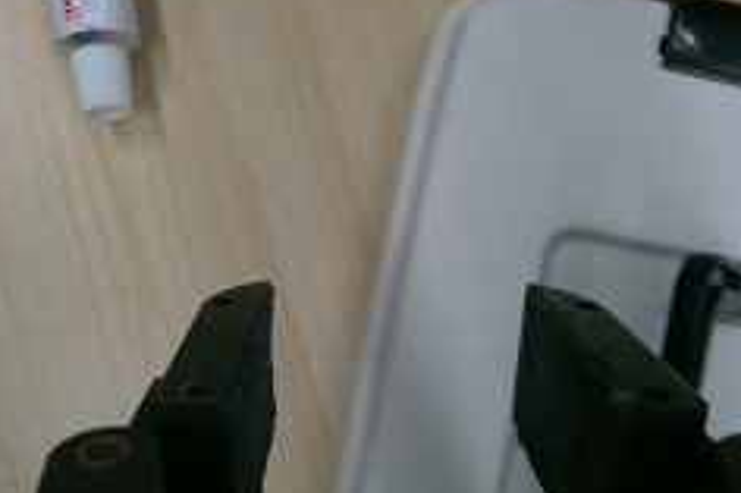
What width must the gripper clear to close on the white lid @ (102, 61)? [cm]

1.4cm, roughly.

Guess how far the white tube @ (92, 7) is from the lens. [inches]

I'd say 6.8in.

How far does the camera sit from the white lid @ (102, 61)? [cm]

Estimated at 17.6cm.

